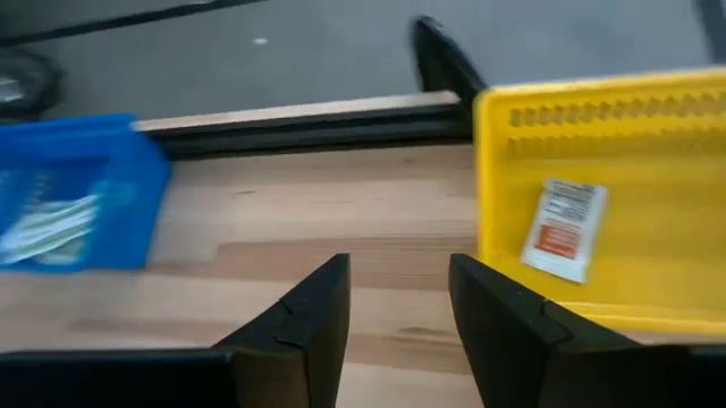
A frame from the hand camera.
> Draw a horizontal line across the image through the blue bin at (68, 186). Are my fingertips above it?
No.
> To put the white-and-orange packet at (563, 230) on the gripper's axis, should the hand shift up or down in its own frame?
Move down.
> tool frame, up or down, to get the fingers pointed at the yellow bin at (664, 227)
Shift down.
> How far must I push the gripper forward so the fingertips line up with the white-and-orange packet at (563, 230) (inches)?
3.6 inches forward.
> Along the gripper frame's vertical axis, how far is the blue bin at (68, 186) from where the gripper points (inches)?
Shift 1.7 inches down.
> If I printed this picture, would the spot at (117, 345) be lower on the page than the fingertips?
Yes.
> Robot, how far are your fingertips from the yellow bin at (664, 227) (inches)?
Around 6.6 inches, I'd say.
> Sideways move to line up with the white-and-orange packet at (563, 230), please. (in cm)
Maybe 9.8 centimetres to the right.
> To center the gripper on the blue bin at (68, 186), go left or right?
I'm going with left.
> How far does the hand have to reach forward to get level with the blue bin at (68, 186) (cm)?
Around 21.6 centimetres to go.
